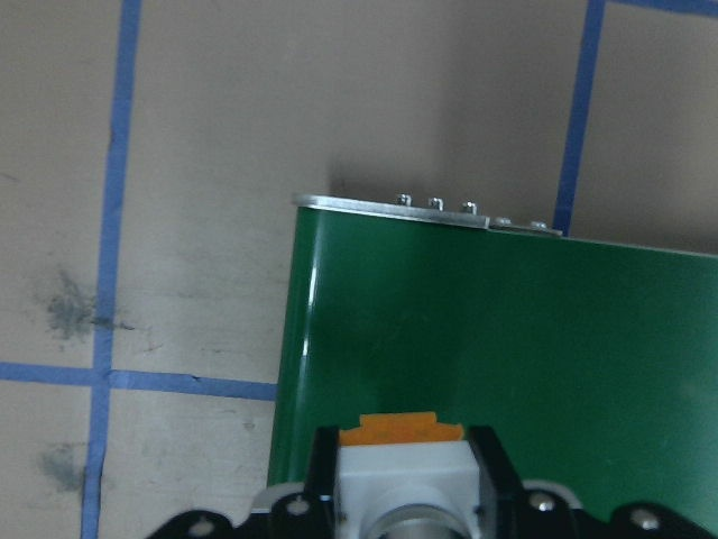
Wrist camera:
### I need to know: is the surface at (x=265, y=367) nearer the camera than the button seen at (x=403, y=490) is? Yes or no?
No.

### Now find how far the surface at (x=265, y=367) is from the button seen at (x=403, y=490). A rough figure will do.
17 cm.

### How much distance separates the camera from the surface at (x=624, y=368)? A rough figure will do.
23 cm.

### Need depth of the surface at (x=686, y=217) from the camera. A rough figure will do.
30 cm.

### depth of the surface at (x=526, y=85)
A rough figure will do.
28 cm.

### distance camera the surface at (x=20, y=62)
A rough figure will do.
26 cm.

